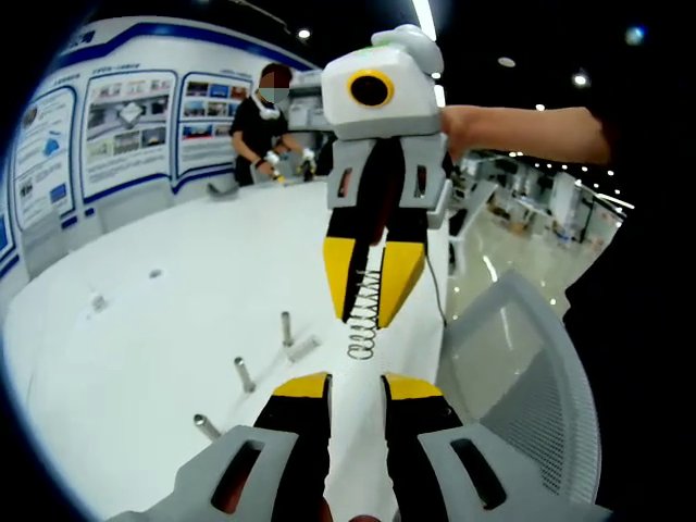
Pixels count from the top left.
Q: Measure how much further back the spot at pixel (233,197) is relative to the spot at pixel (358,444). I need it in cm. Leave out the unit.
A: 80.4
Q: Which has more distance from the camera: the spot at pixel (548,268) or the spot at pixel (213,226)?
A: spot at pixel (548,268)
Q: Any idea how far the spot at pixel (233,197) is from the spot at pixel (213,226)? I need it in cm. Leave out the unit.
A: 41.8
